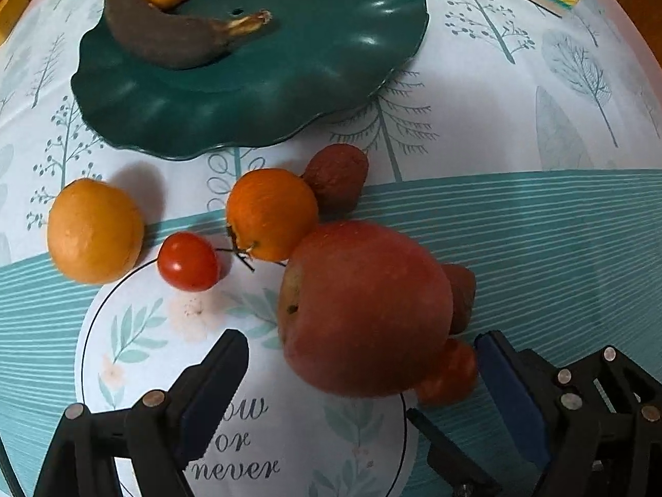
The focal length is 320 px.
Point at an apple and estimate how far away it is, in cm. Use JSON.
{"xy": [365, 300], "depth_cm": 8.9}
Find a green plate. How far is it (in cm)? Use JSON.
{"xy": [348, 8], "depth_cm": 16.9}
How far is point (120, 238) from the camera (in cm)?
11.1
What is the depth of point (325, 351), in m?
0.091
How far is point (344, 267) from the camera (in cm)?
9.2
